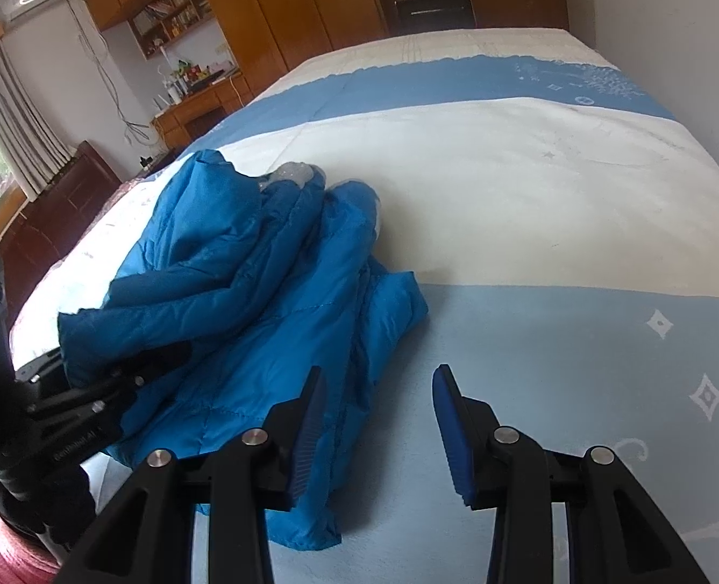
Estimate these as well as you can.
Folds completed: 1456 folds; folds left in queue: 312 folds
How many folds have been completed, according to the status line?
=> 1456 folds
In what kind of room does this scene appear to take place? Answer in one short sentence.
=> It appears to be a bedroom.
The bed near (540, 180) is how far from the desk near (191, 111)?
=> 111.4 inches.
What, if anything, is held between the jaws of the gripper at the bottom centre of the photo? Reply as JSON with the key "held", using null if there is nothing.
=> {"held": null}
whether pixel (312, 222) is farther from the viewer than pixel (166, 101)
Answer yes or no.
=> No.
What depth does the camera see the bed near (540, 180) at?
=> 10.8 inches.
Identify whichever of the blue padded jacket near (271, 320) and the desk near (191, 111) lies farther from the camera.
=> The desk.
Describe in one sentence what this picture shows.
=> A robot gripper with open black jaws is in front of a bed where a folded blue padded garment lies, with another black gripper at the left and wooden furniture in the background.
